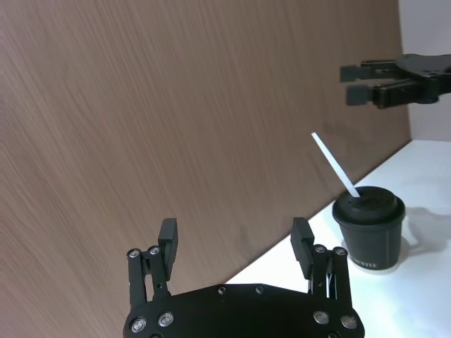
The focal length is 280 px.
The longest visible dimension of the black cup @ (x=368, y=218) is 4.4 in.
